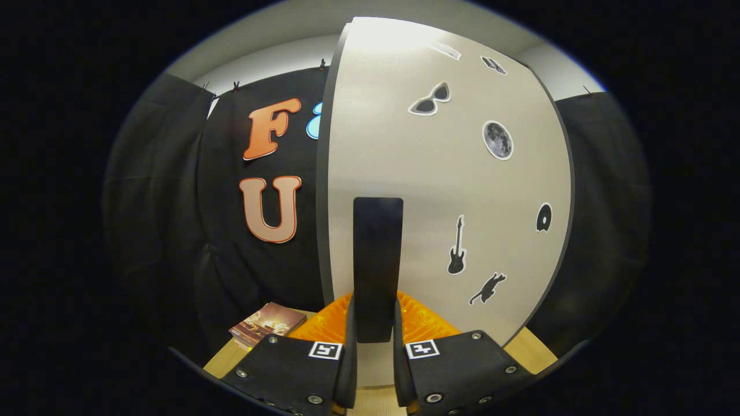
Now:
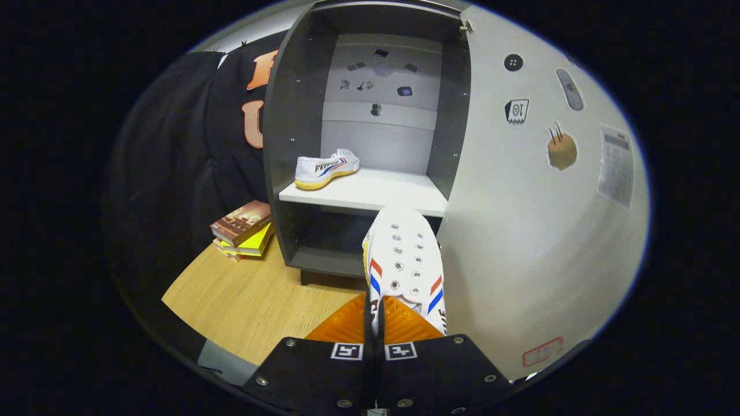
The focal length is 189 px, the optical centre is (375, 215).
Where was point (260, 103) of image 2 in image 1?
[263, 182]
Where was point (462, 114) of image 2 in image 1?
hidden
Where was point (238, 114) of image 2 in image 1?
[236, 192]
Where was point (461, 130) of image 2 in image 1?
hidden
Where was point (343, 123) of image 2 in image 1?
hidden
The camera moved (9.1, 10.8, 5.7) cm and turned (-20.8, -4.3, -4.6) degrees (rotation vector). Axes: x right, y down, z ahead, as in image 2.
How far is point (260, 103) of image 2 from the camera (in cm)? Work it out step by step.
Same point in image 1: (263, 182)
Lens distortion: too large to triangulate
Estimated depth ≈ 55.9 cm
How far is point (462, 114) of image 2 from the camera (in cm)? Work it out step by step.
Same point in image 1: hidden, so can't triangulate
Estimated depth ≈ 28.9 cm
